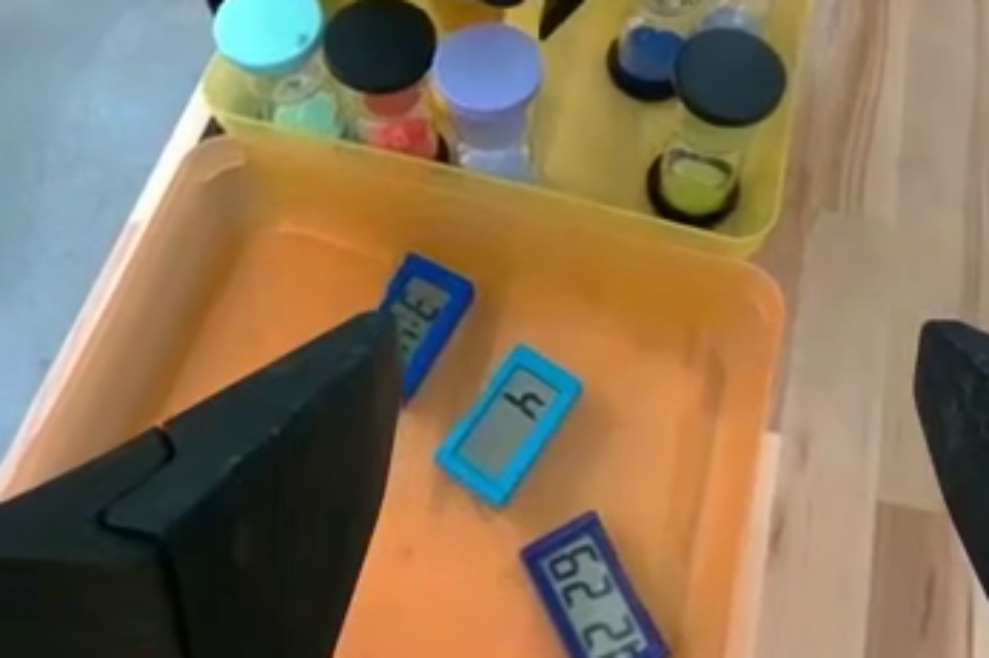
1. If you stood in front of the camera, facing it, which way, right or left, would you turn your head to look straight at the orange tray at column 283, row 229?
right
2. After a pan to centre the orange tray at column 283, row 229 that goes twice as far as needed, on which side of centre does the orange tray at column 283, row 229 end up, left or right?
right
